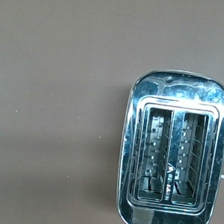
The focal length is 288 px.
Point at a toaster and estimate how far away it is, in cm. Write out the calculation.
Location: (174, 161)
Edges: (121, 145), (223, 161)
Size in pixels = √((223 − 121)² + (161 − 145)²) = 103 px
Physical size ≈ 15.4 cm
Distance = focal length × physical size / size in pixels = 288 × 15.4 / 103 = 43.1 cm
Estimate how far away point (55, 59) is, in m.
0.58
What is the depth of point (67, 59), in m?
0.58
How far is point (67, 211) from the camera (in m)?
0.63
